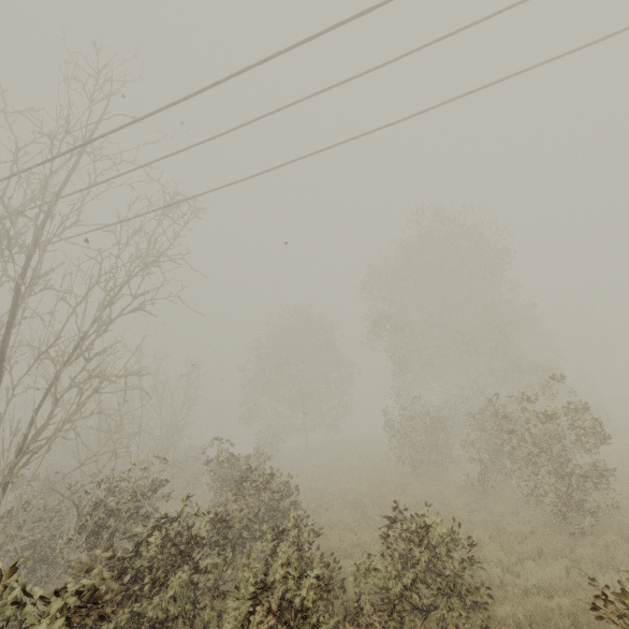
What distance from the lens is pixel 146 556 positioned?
6.18 metres

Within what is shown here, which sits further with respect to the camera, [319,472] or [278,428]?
[278,428]

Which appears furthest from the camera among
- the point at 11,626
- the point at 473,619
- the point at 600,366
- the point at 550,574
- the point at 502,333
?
the point at 600,366

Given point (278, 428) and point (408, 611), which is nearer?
point (408, 611)

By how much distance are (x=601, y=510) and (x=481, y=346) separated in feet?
46.8

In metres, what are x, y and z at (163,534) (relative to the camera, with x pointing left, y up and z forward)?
(2.89, -4.22, 6.75)

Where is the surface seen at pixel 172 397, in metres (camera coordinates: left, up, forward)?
(10.02, -5.88, 24.56)

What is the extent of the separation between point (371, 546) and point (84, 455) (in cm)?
2748

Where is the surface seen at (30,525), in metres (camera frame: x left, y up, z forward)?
(5.59, -4.16, 6.95)

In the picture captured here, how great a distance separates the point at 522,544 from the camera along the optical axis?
8.87 metres

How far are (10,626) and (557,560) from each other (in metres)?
11.7

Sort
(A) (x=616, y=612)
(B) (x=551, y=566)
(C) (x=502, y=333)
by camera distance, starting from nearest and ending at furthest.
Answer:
(A) (x=616, y=612) < (B) (x=551, y=566) < (C) (x=502, y=333)

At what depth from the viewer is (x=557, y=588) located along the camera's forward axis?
7141 mm

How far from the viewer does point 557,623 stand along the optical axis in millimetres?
6370

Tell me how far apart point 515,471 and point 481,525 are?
1.97 metres

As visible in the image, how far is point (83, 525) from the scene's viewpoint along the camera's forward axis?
7.95 metres

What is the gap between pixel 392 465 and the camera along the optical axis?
71.4 ft

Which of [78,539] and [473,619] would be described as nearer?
[473,619]

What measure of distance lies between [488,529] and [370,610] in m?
6.29

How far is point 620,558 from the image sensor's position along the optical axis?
804 centimetres

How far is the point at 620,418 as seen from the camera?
29228 mm

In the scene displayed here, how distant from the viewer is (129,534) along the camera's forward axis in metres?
8.57
